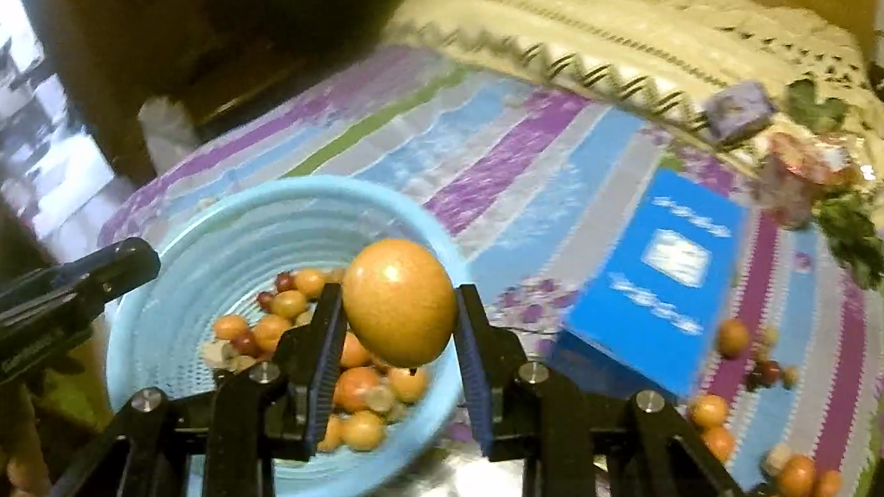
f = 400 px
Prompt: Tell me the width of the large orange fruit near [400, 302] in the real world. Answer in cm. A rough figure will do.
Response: 4

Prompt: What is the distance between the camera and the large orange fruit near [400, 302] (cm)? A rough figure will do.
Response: 10

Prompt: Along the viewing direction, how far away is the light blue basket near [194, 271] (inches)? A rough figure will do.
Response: 16

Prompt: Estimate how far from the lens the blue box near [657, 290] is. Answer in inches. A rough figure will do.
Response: 7

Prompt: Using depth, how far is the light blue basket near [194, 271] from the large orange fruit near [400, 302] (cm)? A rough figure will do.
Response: 39

